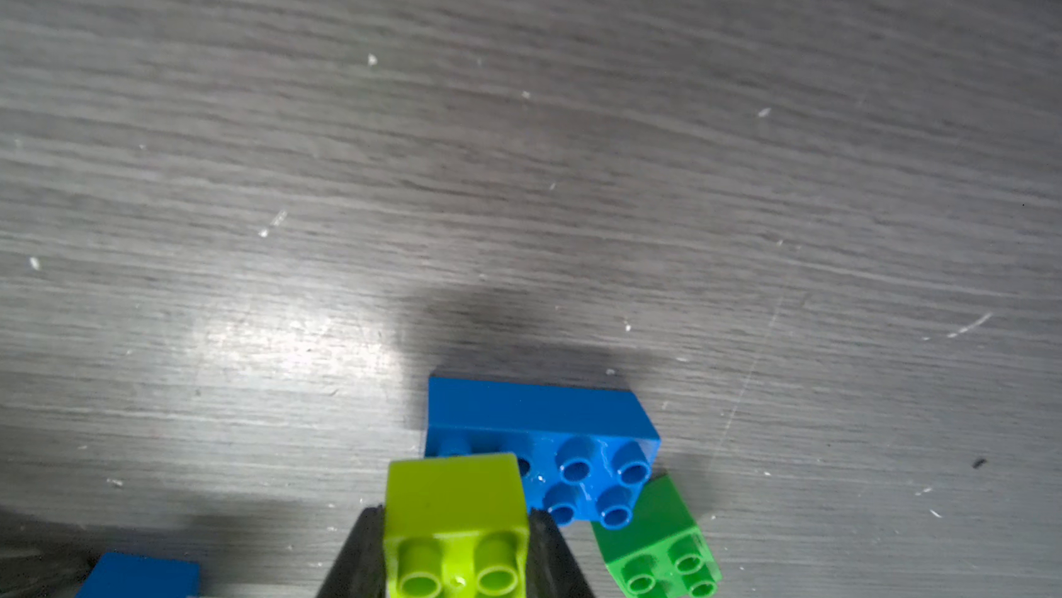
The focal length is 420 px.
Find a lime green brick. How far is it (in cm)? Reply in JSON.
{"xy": [457, 533], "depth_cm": 8.5}
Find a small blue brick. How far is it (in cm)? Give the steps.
Position in the image: (583, 438)
Endpoints: (426, 445), (652, 462)
Size in the image = √((652 − 426)² + (462 − 445)²) = 227 px
True size ≈ 6.0 cm
Distance from the camera = focal length × true size ÷ size in the image = 420 × 6.0 ÷ 227 = 11.1 cm
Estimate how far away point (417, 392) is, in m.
0.125
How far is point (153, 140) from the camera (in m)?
0.092
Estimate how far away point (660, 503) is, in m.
0.142
